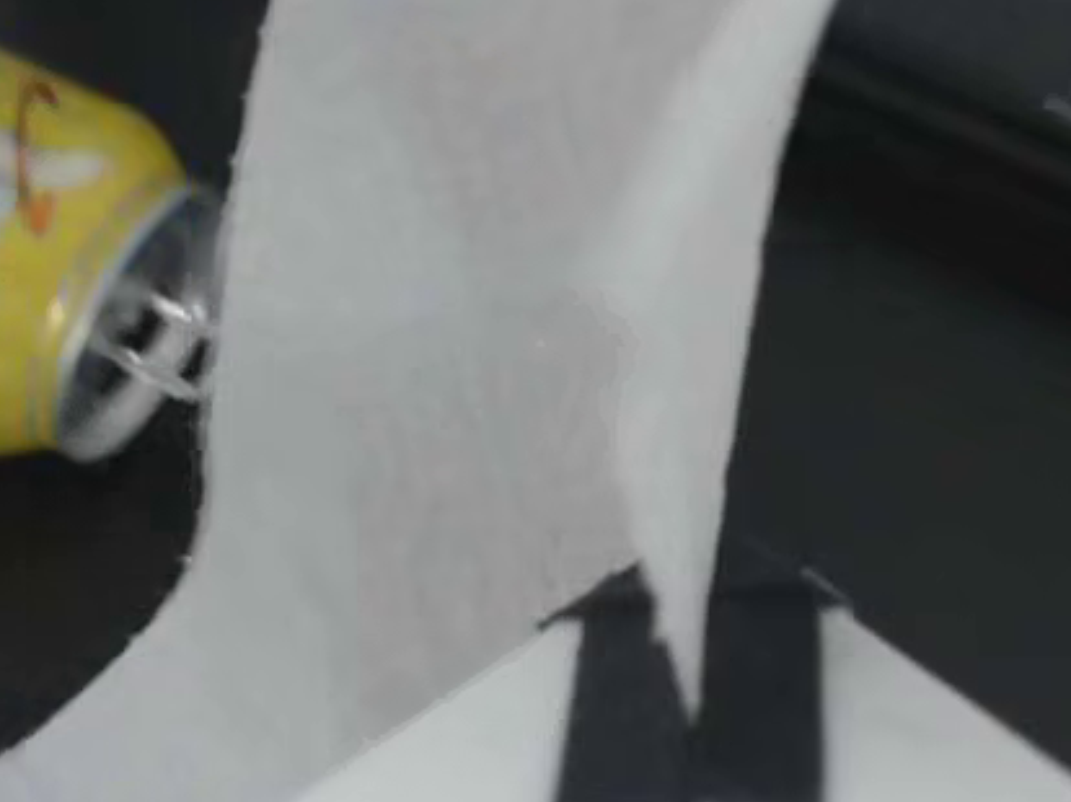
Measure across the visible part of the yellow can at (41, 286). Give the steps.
True size ≈ 7.2 cm
Endpoints: (41, 65), (41, 451)
Size in pixels = 451 − 65 = 386 px
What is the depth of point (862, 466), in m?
0.359
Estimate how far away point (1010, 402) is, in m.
0.379
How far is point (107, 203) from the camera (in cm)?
27.7
